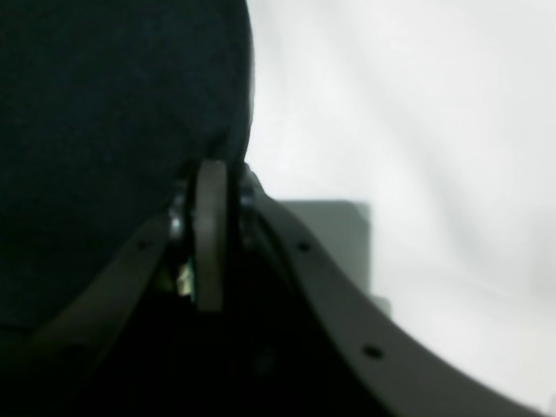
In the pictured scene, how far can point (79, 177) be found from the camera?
157mm

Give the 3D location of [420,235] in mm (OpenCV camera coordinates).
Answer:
(65, 13, 181)

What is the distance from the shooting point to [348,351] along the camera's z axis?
0.058m

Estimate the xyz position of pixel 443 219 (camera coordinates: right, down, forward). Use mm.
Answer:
(75, 5, 182)

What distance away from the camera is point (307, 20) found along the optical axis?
0.597 ft

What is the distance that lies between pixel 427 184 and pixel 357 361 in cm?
14.2

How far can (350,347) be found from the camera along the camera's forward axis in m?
0.059

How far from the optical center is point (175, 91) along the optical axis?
162 millimetres

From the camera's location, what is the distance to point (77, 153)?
15.7cm

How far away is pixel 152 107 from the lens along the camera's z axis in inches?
6.33

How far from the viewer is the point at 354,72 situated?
0.182m

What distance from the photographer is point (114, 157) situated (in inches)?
6.23

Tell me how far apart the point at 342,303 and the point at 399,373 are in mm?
17

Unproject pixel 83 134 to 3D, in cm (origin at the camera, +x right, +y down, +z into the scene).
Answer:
(-9.0, -3.4, 15.8)
